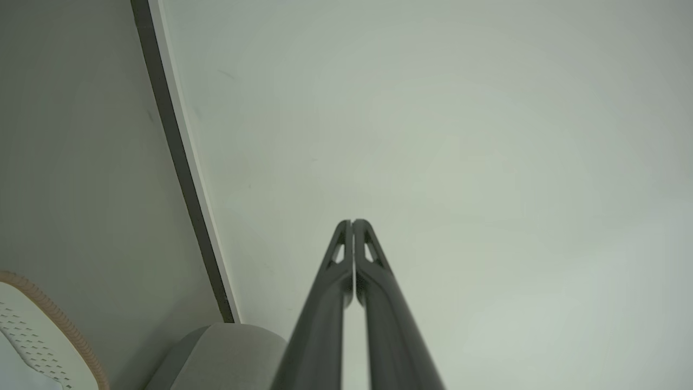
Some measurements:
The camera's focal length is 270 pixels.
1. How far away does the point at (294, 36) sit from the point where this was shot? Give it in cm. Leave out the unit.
55.4
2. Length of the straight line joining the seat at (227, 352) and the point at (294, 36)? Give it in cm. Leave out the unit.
75.1
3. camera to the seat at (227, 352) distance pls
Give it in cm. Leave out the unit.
63.7
